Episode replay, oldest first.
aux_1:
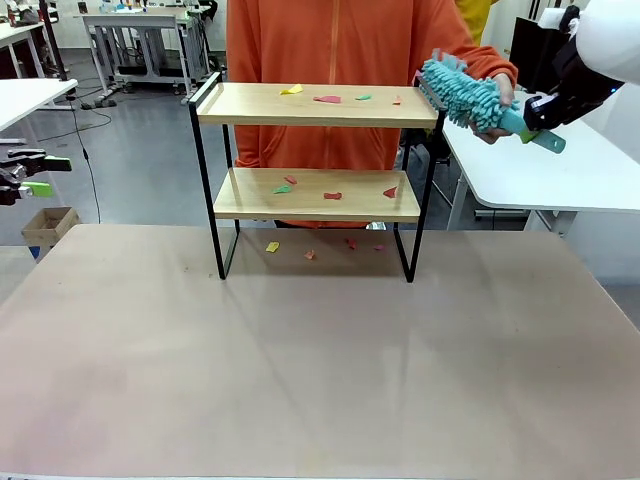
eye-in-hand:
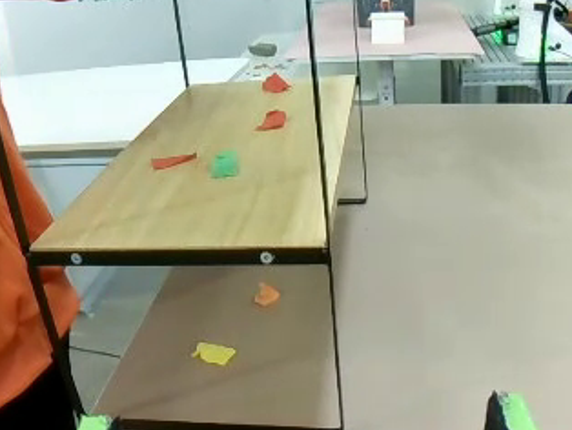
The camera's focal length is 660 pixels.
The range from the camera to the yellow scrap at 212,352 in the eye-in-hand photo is 22.1 in.
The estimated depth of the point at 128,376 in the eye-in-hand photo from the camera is 21.3 in.
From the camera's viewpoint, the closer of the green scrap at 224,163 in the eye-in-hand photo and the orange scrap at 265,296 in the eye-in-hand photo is the green scrap.
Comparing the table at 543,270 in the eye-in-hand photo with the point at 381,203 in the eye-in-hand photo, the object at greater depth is the point at 381,203 in the eye-in-hand photo.
